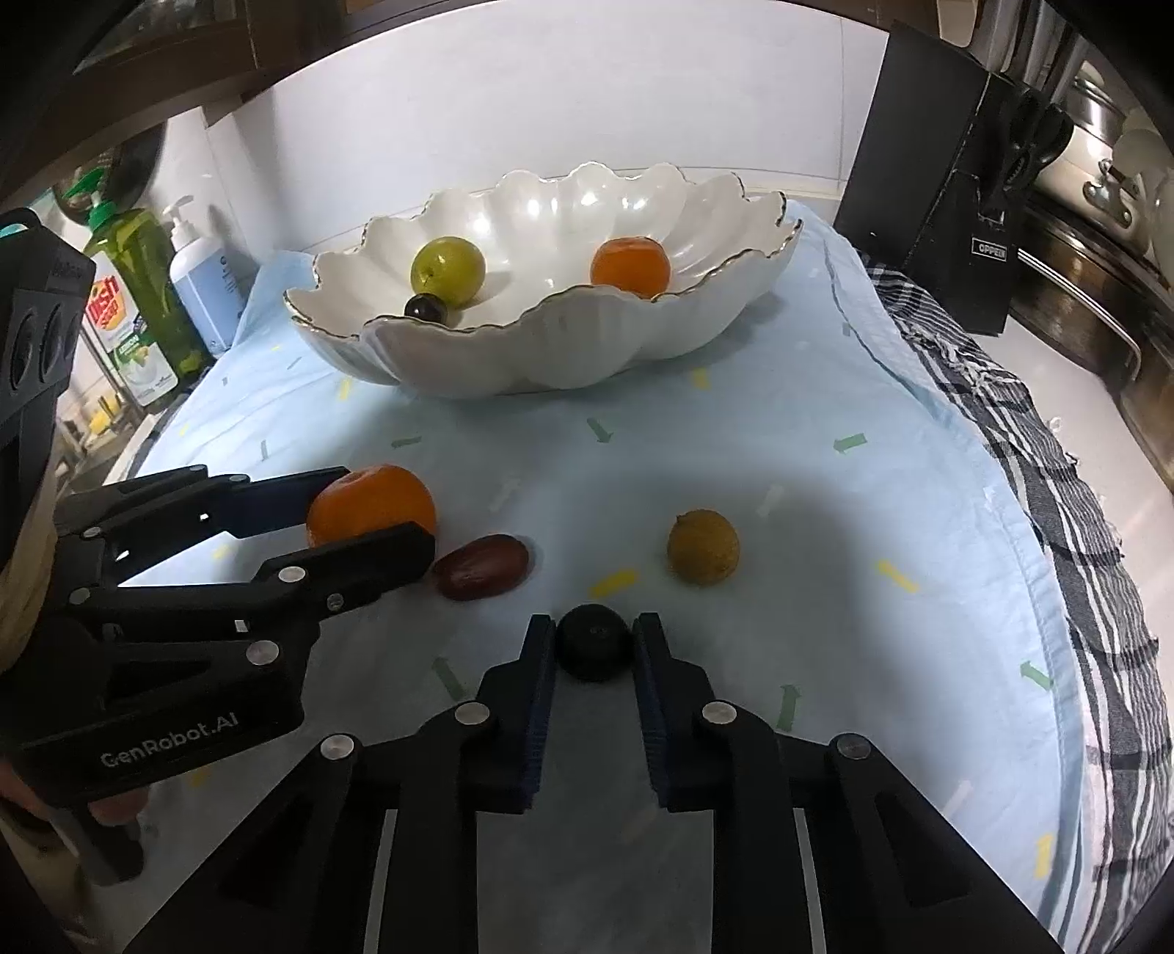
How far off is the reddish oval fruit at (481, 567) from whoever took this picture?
14cm.
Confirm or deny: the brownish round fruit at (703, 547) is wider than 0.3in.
Yep.
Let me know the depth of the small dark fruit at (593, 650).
11cm.
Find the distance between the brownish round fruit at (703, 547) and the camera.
13cm.
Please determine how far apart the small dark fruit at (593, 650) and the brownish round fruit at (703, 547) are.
4cm.
